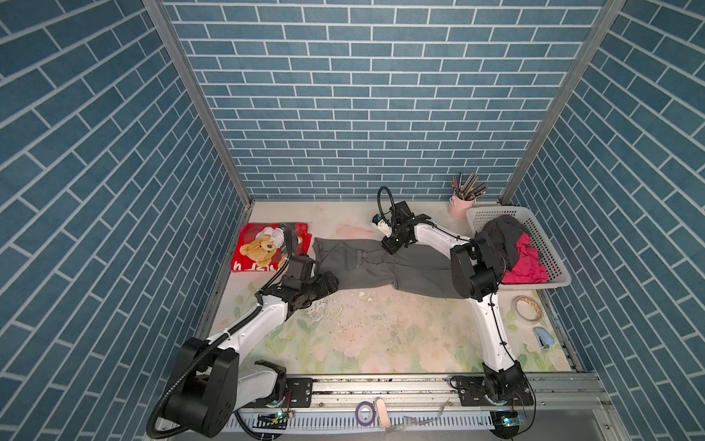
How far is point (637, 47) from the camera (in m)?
0.668
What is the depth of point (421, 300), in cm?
93.4
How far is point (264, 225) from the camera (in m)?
1.075
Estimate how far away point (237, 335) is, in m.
0.474
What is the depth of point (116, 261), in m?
0.604
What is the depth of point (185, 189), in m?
0.849
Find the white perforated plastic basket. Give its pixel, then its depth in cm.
(558, 276), 91.4 cm
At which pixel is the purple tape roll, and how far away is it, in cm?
(364, 402), 74.1 cm
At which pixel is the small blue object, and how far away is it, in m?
(545, 339), 0.825 m
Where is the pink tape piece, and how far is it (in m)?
(382, 410), 0.699 m
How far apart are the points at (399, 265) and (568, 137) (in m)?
0.709
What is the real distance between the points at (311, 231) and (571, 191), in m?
0.934
